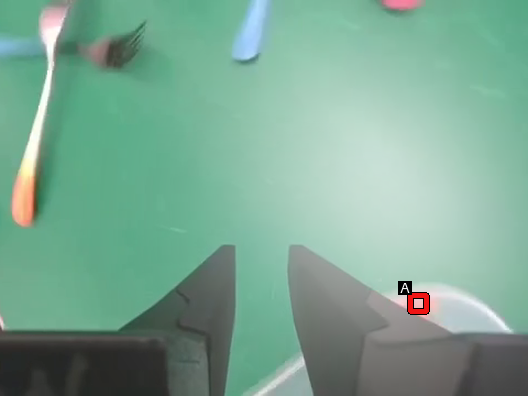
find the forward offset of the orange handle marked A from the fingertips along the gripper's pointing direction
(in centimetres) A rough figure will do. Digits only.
6
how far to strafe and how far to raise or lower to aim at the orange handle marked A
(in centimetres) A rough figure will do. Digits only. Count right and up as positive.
9, -6
